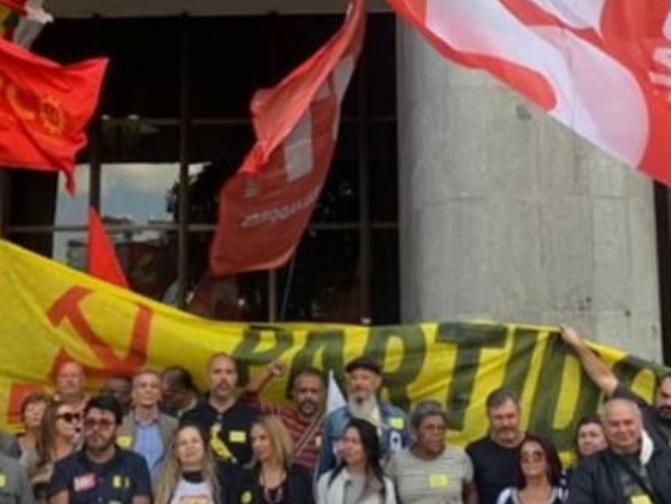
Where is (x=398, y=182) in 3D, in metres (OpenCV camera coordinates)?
(0.85, -0.94, 15.90)

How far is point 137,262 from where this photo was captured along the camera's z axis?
15953 millimetres

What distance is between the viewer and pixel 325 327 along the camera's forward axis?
8126 millimetres

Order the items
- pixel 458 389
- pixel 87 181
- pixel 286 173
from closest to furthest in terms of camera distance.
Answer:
1. pixel 458 389
2. pixel 286 173
3. pixel 87 181

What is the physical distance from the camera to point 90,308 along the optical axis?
8.10 metres

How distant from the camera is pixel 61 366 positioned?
7965 mm

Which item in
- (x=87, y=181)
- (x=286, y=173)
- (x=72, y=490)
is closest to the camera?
(x=72, y=490)

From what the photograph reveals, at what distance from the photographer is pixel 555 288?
372 inches

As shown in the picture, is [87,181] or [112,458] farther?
[87,181]

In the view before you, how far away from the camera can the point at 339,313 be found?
1582 centimetres

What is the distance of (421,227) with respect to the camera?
399 inches

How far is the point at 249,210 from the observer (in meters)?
9.80

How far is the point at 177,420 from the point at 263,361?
1075mm

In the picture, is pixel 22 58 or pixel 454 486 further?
pixel 22 58

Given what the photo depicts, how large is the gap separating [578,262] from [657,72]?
16.0 ft

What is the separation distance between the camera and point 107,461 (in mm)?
6078

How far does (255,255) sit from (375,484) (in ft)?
13.4

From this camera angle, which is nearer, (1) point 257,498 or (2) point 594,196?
(1) point 257,498

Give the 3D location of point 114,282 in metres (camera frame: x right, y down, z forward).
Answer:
(-1.76, 0.24, 9.10)

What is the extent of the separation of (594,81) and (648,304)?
505 centimetres

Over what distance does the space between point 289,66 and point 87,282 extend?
29.4 feet

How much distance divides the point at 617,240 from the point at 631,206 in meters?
0.37

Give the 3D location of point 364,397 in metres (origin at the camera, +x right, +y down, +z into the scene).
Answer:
(0.18, 0.91, 7.17)
